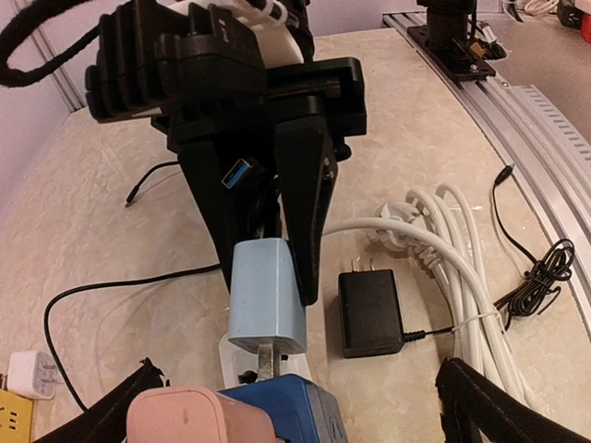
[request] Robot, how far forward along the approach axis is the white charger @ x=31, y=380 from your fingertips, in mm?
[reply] 45 millimetres
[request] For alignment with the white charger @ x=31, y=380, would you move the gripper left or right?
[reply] left
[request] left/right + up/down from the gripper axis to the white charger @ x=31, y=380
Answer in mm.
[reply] 217 millimetres to the left, 109 millimetres down
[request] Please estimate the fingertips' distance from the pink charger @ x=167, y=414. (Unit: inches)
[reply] 1.8 inches
